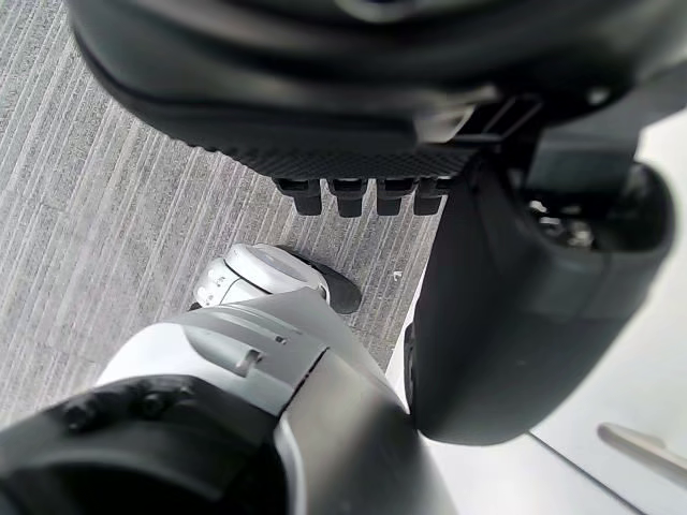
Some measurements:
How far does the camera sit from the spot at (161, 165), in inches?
Its depth is about 21.6 inches.

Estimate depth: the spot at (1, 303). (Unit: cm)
The spot at (1, 303) sits about 52.6 centimeters away.

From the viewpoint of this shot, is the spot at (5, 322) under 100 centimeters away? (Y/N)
Y.

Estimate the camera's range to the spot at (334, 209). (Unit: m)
Roughly 0.584 meters from the viewpoint.

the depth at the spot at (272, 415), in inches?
2.5 inches, roughly.

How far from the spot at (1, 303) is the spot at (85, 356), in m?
About 0.163 meters.

